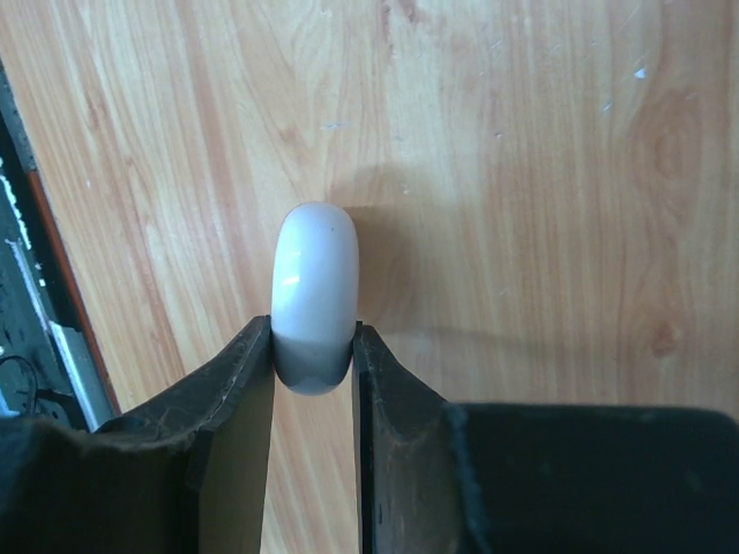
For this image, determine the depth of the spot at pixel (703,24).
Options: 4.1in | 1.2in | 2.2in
4.1in
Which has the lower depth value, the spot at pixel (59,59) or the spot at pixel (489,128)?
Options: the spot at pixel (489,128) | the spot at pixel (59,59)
the spot at pixel (489,128)
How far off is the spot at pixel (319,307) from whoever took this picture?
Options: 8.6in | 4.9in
4.9in
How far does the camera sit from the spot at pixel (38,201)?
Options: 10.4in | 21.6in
10.4in
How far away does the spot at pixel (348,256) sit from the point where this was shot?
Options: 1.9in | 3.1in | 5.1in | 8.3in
5.1in
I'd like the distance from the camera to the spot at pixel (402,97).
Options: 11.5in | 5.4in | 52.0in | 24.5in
5.4in
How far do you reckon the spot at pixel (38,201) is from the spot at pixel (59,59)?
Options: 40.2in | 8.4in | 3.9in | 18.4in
3.9in
